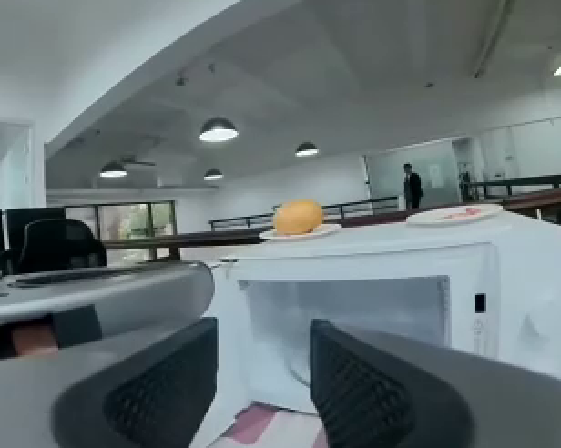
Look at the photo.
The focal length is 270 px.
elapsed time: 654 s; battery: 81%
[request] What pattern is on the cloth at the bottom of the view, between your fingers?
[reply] It has pink and white stripes.
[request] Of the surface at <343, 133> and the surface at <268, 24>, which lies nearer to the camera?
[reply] The surface at <268, 24> is nearer.
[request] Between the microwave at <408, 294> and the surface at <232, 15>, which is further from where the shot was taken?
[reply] The more distant is the surface at <232, 15>.
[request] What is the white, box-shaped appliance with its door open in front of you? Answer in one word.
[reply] Microwave
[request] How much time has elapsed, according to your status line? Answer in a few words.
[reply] 654 seconds
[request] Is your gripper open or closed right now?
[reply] It is open.
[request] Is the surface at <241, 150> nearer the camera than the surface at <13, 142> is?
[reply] Nope
